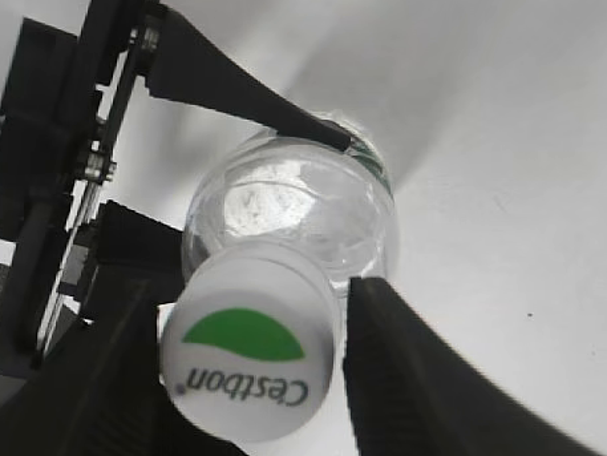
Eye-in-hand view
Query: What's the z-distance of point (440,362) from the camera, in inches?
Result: 3.6
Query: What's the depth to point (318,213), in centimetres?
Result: 16.3
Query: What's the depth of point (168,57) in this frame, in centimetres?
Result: 17.7
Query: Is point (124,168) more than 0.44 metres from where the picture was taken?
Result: nope
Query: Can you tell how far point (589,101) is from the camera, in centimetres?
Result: 26.2
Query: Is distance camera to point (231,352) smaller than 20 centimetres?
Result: yep
